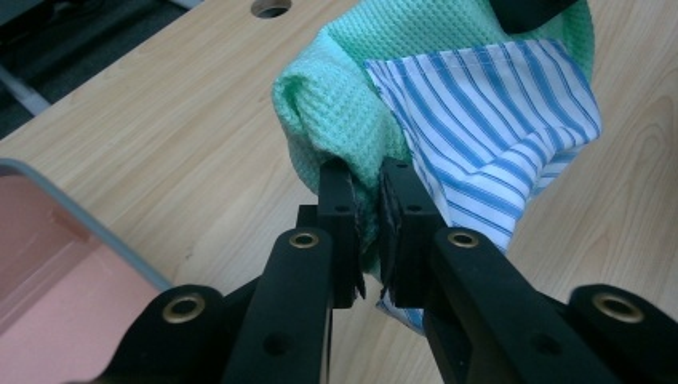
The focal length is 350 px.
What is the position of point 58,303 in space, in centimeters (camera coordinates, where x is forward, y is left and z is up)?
(24.0, 19.6, -7.7)

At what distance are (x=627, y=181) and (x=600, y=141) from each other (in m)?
0.039

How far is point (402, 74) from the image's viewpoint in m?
0.129

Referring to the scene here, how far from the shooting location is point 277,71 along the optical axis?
353mm

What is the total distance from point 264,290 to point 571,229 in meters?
0.253

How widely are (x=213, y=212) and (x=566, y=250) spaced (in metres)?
0.258

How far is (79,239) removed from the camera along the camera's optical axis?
0.855ft

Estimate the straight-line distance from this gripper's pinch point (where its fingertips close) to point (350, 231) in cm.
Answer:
3.1

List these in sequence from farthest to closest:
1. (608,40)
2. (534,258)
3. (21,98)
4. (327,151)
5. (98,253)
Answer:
(21,98) > (608,40) > (98,253) > (534,258) > (327,151)

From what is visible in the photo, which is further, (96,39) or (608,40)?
(96,39)

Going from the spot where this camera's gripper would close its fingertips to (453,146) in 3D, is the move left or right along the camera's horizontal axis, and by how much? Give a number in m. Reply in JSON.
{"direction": "right", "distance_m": 0.032}

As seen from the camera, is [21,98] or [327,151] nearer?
[327,151]

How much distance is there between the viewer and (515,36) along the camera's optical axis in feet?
0.455

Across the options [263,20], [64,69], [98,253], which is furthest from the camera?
[64,69]

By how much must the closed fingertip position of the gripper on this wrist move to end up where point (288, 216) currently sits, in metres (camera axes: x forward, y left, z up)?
(0.154, 0.048, -0.017)

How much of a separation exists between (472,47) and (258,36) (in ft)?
1.051

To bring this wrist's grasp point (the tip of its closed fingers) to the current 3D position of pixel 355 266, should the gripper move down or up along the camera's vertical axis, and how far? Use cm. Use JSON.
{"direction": "down", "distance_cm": 1.7}

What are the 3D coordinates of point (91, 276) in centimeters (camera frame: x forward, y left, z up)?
(24.8, 17.8, -6.0)

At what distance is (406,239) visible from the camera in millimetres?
80

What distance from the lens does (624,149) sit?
272 millimetres

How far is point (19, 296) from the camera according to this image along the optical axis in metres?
0.242

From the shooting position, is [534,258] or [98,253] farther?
[98,253]

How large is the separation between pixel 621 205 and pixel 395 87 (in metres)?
0.224

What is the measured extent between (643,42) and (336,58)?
0.376 m

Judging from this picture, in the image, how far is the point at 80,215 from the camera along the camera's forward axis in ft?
0.578

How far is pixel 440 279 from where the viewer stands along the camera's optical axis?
7.0 centimetres

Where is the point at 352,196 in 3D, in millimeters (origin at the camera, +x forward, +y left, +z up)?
(90, -3, -1)
